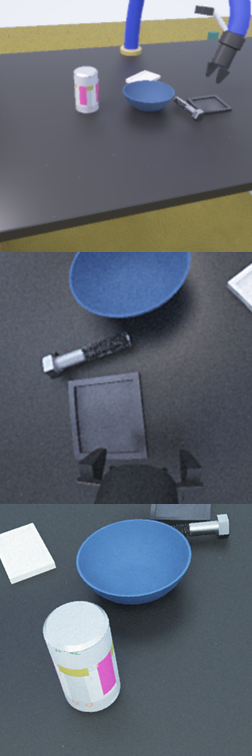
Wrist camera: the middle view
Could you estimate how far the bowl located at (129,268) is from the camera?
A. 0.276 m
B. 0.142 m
A
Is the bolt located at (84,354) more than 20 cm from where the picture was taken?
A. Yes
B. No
A
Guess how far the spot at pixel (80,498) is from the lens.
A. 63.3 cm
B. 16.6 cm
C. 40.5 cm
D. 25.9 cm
D
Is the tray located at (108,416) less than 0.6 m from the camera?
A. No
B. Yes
B
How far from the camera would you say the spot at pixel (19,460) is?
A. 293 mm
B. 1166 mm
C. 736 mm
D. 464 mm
A
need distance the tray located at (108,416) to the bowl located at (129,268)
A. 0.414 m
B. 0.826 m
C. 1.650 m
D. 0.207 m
D
